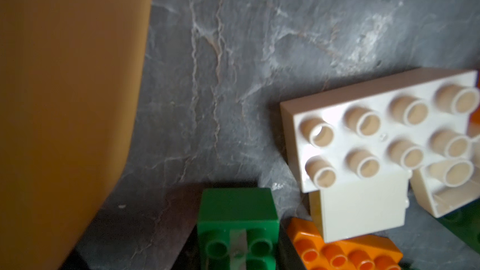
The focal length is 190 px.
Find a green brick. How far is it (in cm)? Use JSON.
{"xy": [238, 216], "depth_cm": 7.3}
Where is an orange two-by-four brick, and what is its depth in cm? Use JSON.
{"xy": [352, 264], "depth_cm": 10.4}
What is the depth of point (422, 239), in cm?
11.2
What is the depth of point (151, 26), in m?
0.07
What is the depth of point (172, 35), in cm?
7.3
